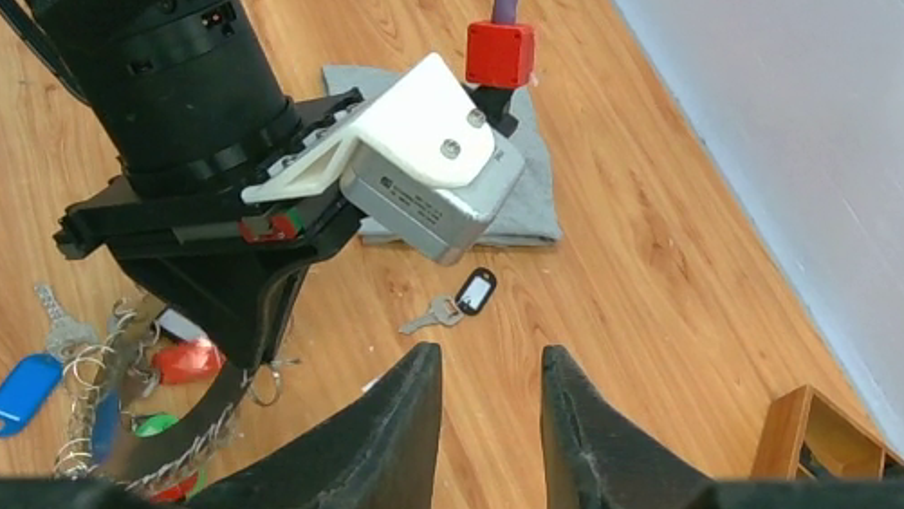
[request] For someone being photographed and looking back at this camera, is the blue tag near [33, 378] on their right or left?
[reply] right
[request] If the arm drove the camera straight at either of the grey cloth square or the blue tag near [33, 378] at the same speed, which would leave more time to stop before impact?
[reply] the grey cloth square
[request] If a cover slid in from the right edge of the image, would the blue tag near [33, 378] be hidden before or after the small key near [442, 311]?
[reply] after
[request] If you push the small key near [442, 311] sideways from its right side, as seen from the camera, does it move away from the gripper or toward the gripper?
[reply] away from the gripper
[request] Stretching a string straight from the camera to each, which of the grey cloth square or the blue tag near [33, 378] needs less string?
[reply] the blue tag
